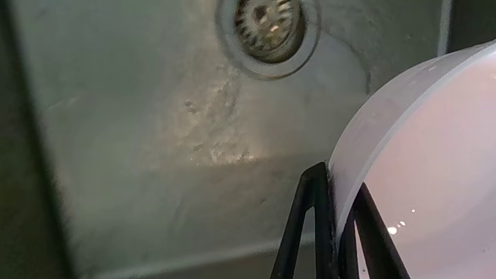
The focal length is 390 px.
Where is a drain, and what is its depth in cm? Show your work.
Position in the image: (267, 21)
Opposite edges: (217, 27), (318, 27)
Apparent size = 318 − 217 = 101 px
Real size ≈ 11.5 cm
Depth = focal length × real size / apparent size = 390 × 11.5 / 101 = 44.4 cm
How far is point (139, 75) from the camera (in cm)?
38.0
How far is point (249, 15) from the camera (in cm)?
40.9
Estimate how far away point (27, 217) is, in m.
0.309
